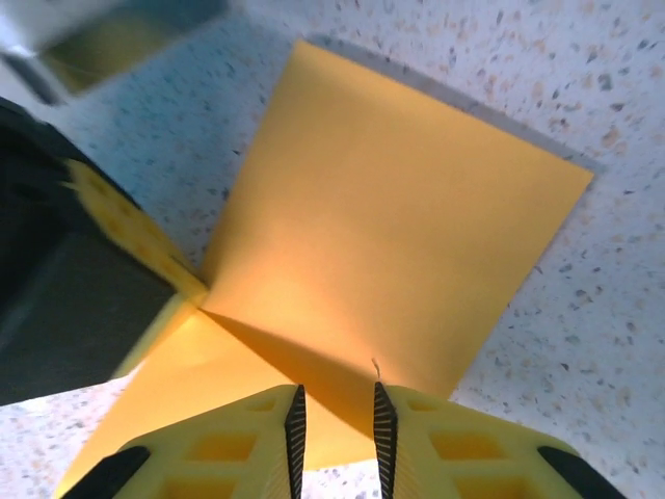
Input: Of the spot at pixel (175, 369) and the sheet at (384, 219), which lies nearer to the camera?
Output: The sheet at (384, 219).
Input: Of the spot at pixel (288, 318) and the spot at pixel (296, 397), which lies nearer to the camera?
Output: The spot at pixel (296, 397).
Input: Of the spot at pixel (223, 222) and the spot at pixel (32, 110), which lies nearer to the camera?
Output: The spot at pixel (223, 222).
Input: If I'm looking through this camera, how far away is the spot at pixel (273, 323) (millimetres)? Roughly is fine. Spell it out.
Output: One hundred forty-four millimetres.
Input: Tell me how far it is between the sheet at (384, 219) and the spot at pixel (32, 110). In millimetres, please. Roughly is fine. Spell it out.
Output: One hundred sixty-five millimetres.
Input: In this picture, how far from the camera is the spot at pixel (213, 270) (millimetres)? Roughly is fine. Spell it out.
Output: One hundred fifty-one millimetres.
